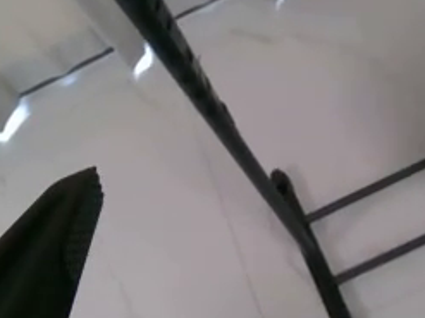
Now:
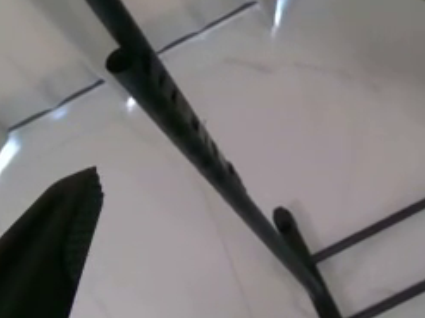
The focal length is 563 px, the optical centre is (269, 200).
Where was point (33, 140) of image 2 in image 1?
[43, 104]
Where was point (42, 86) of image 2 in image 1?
[53, 53]
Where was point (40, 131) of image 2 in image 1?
[50, 96]
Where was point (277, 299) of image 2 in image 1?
[272, 257]
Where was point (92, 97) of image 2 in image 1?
[101, 65]
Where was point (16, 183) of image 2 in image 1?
[25, 146]
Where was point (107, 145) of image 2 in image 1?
[115, 110]
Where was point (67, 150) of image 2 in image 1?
[77, 115]
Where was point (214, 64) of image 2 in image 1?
[219, 35]
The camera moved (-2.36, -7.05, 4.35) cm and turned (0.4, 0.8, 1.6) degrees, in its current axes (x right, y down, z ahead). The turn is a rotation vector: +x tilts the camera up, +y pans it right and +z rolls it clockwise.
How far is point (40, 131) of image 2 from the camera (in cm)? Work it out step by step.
Match in image 1: (50, 96)
Lens distortion: small
With the camera's turn undone = (50, 96) rotated by (-0.4, -0.8, -1.6) degrees = (38, 106)
Disparity in y = 106 - 131 = -25 px
Pixels from centre = 106 - 200 = -94 px
Depth = (focal length * move down - pixels from centre * move ahead) / disparity = (563 * (-7.05) - (-94) * 4.35) / (-25) = (-3969.15 - (-408.9)) / (-25) = -3560.25 / (-25) = 142.4 cm
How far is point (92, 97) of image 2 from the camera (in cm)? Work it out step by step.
Match in image 1: (101, 65)
Lens distortion: small
With the camera's turn undone = (101, 65) rotated by (-0.4, -0.8, -1.6) degrees = (89, 73)
Disparity in y = 73 - 97 = -24 px
Pixels from centre = 73 - 200 = -127 px
Depth = (focal length * move down - pixels from centre * move ahead) / disparity = (563 * (-7.05) - (-127) * 4.35) / (-24) = (-3969.15 - (-552.45)) / (-24) = -3416.7 / (-24) = 142.4 cm
